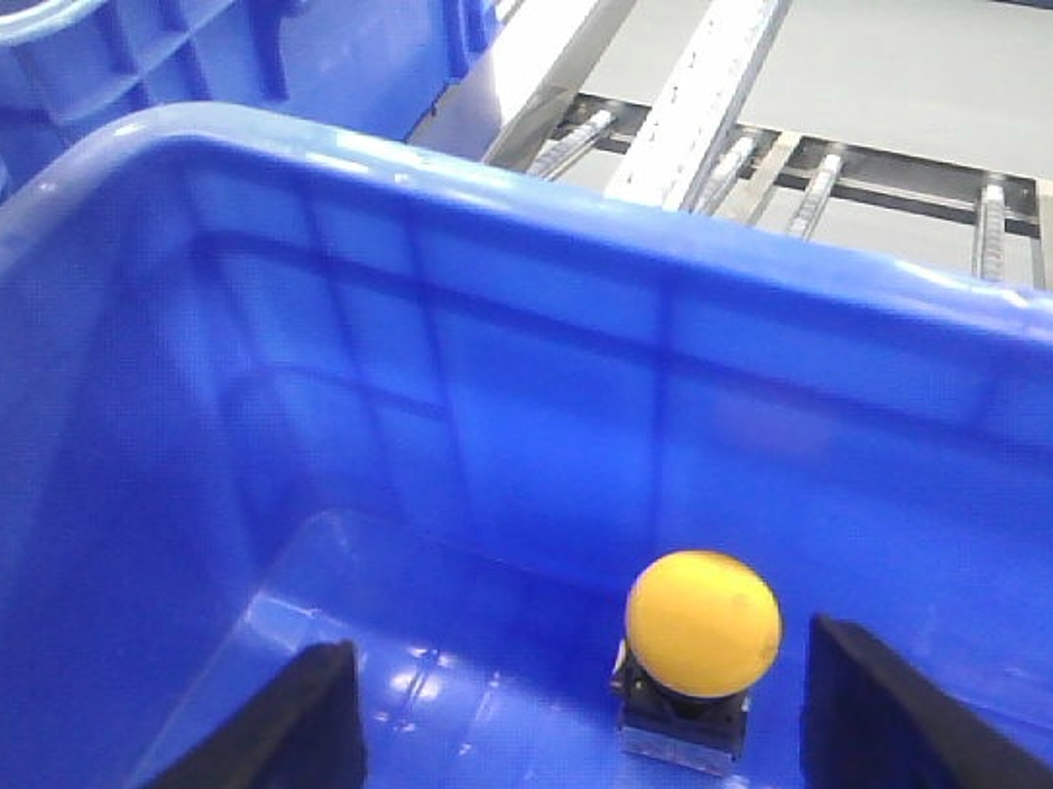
To put the blue crate at column 300, row 381 dead centre, is aiming the camera a bit more to the left the correct fix?
Answer: yes
Of the left or right border of the picture, which does the blue crate at column 300, row 381 sit away from?
Answer: right
